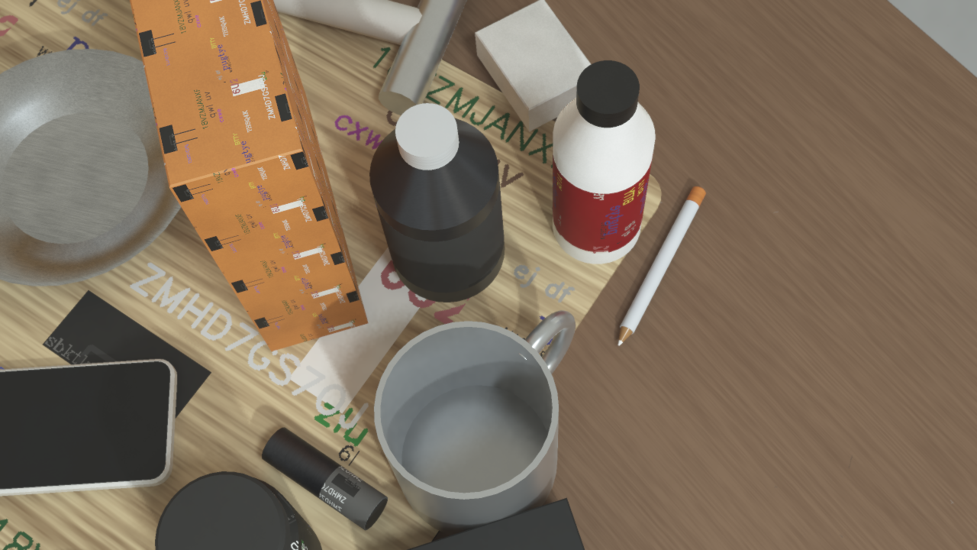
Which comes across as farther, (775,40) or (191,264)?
(775,40)

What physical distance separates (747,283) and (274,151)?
311 millimetres

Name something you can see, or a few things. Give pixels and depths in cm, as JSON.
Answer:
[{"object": "box", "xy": [532, 62], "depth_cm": 72.9}, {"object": "pen", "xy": [661, 263], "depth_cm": 69.5}]

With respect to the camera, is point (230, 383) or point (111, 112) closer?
point (230, 383)

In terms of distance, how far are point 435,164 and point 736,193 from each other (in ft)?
0.723

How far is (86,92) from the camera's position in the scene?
2.477 ft

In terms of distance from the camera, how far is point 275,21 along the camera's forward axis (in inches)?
24.46

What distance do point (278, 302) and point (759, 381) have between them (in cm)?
26.9

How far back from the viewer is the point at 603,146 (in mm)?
593

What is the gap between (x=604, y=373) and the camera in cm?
68.0

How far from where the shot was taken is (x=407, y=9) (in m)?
0.751

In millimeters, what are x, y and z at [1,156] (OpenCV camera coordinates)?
(-300, -73, 744)

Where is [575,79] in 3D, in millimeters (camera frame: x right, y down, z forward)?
(52, -117, 723)

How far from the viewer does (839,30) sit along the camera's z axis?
2.502ft

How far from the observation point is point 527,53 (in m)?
0.732

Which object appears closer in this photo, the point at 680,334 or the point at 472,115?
the point at 680,334

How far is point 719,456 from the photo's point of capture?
0.658m

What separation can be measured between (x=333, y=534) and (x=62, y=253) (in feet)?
0.774
